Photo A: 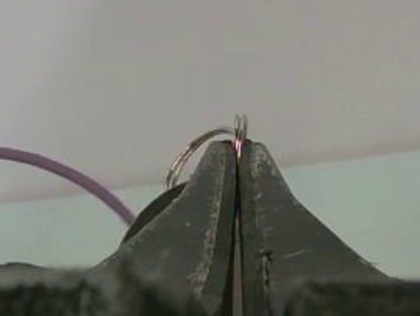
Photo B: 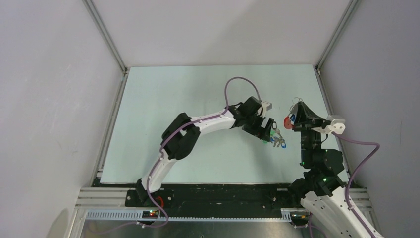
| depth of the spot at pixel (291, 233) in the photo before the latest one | 93 mm |
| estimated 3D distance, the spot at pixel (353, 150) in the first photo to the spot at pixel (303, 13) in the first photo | 178 mm |
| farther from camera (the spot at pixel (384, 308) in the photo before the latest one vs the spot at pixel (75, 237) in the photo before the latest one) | the spot at pixel (75, 237) in the photo before the latest one |
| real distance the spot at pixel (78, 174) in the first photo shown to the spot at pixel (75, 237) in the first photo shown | 92 mm |
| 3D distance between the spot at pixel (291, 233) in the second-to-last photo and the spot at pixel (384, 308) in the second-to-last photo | 59 mm |
